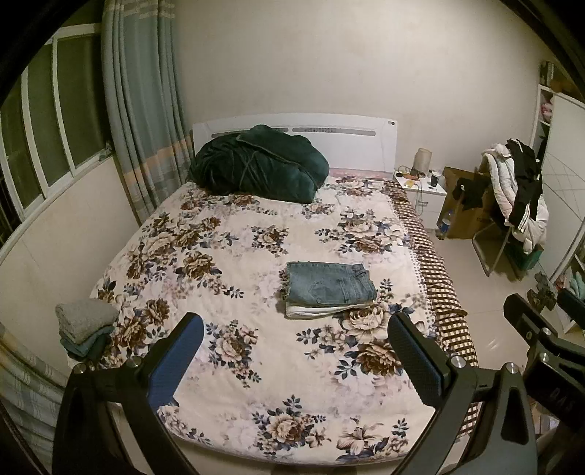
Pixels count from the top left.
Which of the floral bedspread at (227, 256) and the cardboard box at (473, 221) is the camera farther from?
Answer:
My answer is the cardboard box.
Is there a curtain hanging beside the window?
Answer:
Yes, a curtain hangs beside the window.
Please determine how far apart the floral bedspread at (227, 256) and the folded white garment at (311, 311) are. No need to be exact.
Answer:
Approximately 506 millimetres.
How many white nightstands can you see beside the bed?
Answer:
Just one
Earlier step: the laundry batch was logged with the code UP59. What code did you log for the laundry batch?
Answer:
UP59
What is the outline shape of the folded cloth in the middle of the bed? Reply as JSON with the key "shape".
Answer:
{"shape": "rectangular"}
